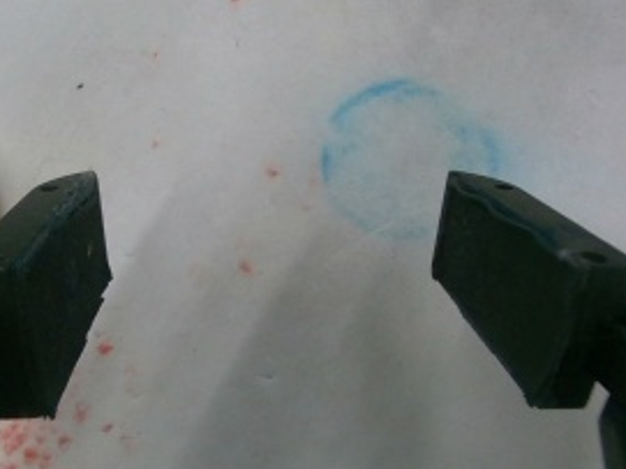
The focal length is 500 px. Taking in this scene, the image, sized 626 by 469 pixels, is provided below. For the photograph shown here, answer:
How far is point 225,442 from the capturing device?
12.2 centimetres

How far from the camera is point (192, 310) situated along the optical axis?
135 mm

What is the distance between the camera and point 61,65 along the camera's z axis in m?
0.179

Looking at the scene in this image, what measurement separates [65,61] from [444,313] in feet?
0.524

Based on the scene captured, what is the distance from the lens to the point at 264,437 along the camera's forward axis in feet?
0.397

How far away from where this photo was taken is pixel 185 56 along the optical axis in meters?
0.169

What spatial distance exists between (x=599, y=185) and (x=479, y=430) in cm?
6.6

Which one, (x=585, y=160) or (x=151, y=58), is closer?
(x=585, y=160)

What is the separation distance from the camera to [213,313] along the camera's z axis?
0.134 m

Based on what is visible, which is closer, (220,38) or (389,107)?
(389,107)

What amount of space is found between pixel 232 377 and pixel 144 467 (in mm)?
32

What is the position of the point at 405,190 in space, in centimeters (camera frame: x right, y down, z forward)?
(2.4, -1.2, 13.9)

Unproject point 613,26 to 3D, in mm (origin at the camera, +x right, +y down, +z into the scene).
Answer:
(80, -56, 147)

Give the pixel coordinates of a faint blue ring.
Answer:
[407,158]

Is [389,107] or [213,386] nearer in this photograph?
[213,386]

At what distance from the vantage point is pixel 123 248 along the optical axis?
0.146m

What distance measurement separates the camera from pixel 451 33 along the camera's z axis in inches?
6.07

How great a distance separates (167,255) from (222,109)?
5.0 centimetres
